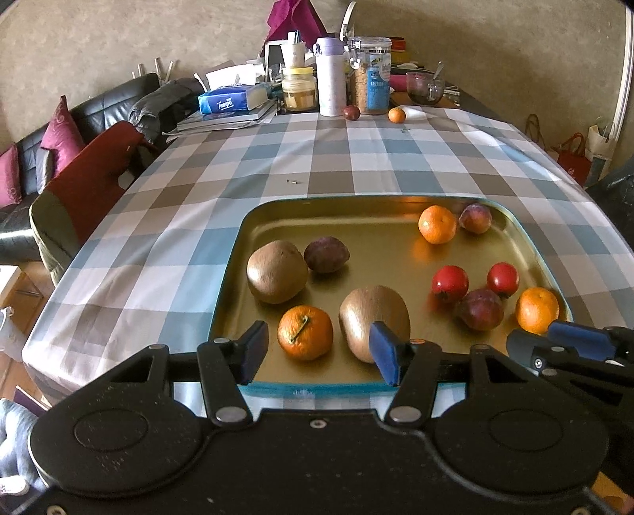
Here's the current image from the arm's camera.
the spot at 183,160 behind the spot at 487,407 (depth) (centimeters) = 47.1
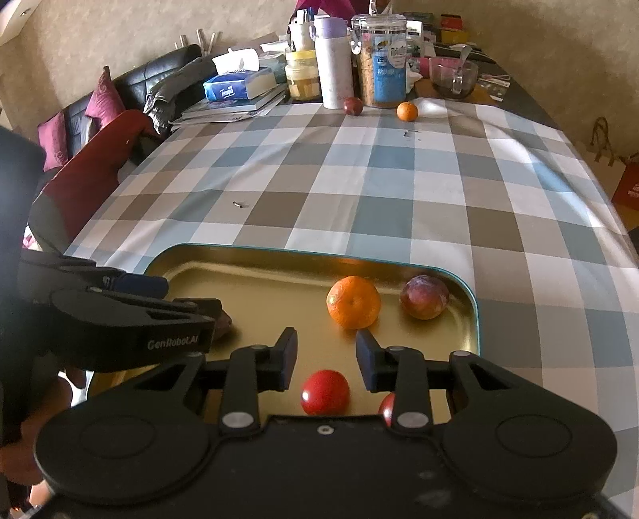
the spot at 93,128 behind the spot at 479,98 (depth) (centimeters) = 103.2
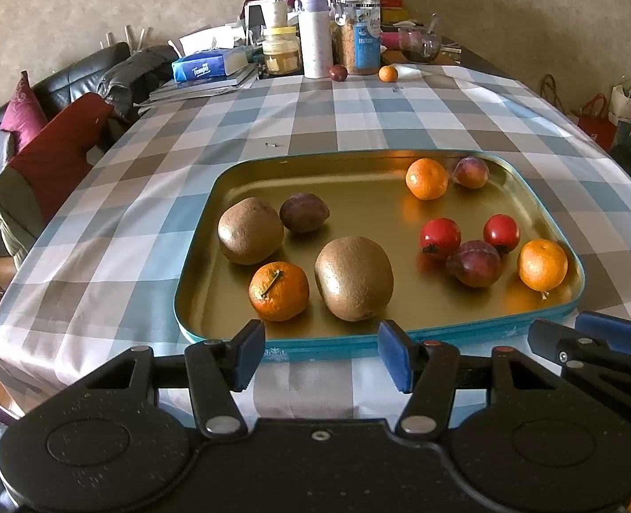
the spot at 426,8 behind the spot at 519,319 (depth) (centimeters) = 112.6
